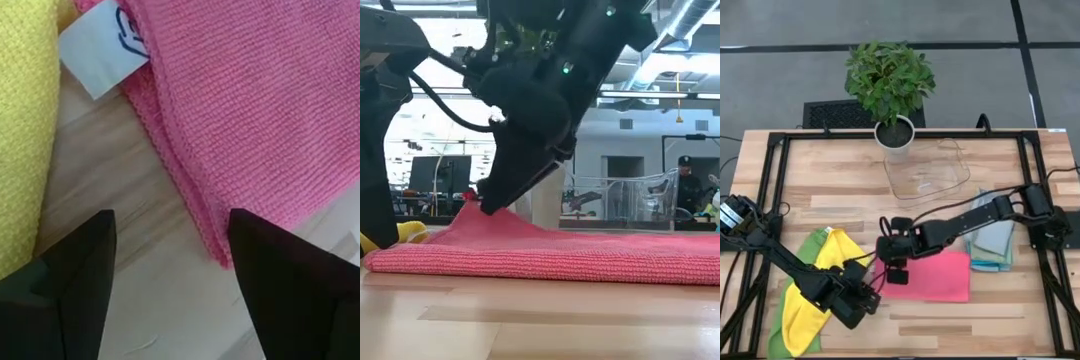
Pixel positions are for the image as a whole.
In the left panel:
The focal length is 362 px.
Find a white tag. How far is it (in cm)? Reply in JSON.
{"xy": [105, 50], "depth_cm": 9.7}
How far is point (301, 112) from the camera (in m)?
0.126
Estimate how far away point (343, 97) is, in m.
0.133
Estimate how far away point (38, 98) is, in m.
0.086
